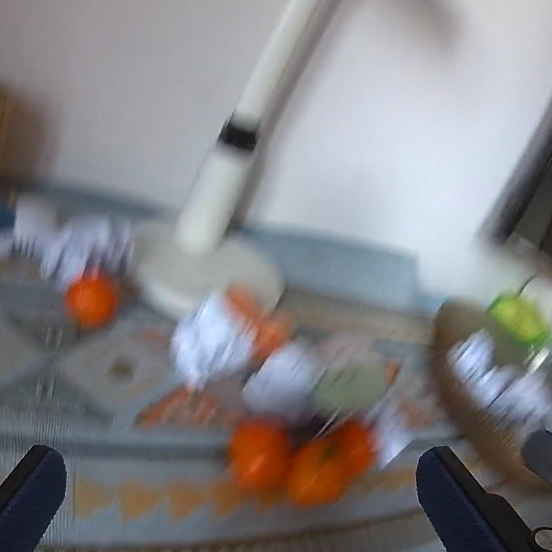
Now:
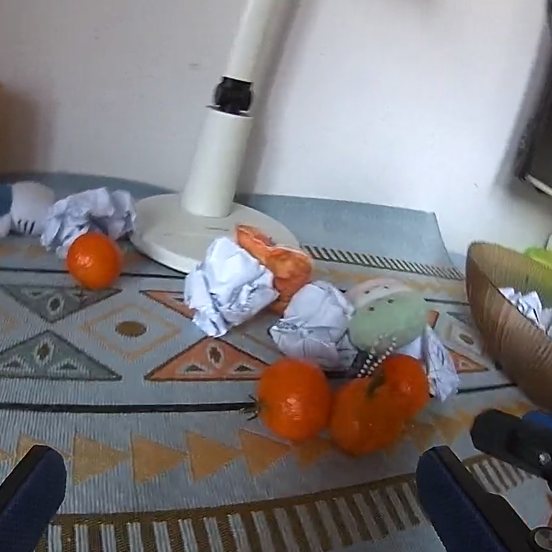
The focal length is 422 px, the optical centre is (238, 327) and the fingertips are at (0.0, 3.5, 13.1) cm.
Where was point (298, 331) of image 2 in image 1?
[270, 391]
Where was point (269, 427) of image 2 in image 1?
[236, 476]
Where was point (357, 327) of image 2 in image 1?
[320, 394]
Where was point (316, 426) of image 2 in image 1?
[276, 482]
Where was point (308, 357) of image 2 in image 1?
[275, 415]
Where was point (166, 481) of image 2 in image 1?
[147, 519]
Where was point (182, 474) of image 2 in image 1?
[161, 514]
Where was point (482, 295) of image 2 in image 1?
[443, 361]
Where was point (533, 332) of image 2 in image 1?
[484, 399]
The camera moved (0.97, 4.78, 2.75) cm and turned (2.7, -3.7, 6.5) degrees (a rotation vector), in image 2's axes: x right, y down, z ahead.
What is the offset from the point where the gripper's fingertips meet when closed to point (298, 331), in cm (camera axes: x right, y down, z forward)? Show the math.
In image 1: (270, 391)
Lens distortion: small
Without the rotation = (270, 391) rotated by (-2.7, 3.7, -6.5) degrees = (306, 406)
Shift in y = 406 − 331 = 75 px
Pixels from centre = 406 − 327 = 79 px
Depth = (focal length × move down − pixels from centre × move ahead) / shift = (422 × 4.78 − 79 × 2.75) / 75 = (2017.16 − 217.25) / 75 = 1799.91 / 75 = 24.0 cm
Right of the camera = (x − centre x) × depth / focal length = (298 − 238) × 24.0 / 422 = 3.4 cm
Down from the camera = (y − centre y) × depth / focal length = (331 − 327) × 24.0 / 422 = 0.2 cm
From the fingertips = (right, down, depth) − fingertips = (3.4, 0.2, 24.0) − (0.0, 3.5, 13.1) = (3.4, -3.3, 10.9) cm
Between the fingers? no
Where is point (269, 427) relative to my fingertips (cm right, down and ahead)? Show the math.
In image 1: (236, 476)
Lens distortion: too large to triangulate
Depth ≈ 20.2 cm
Right of the camera = (x − centre x) × depth / focal length = (269 − 238) × 20.2 / 422 = 1.5 cm
Down from the camera = (y − centre y) × depth / focal length = (427 − 327) × 20.2 / 422 = 4.8 cm
From the fingertips = (right, down, depth) − fingertips = (1.5, 4.8, 20.2) − (0.0, 3.5, 13.1) = (1.5, 1.3, 7.1) cm
Between the fingers? no
